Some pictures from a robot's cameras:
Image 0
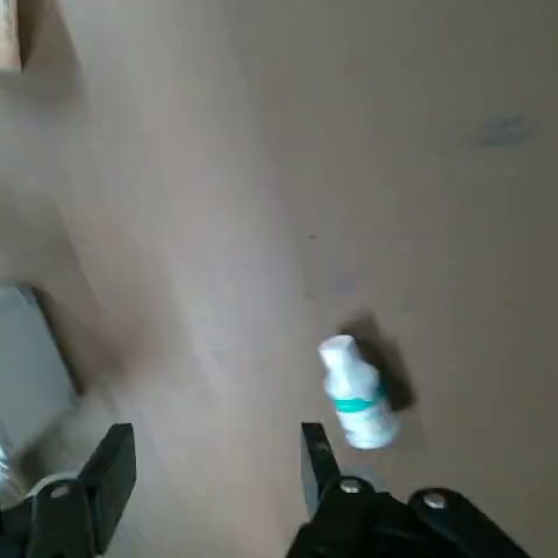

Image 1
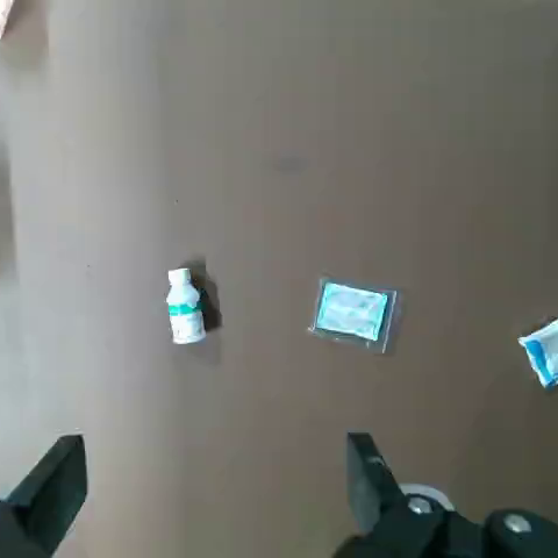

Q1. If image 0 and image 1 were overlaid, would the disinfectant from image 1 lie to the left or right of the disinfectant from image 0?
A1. left

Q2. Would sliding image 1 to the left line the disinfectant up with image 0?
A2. no

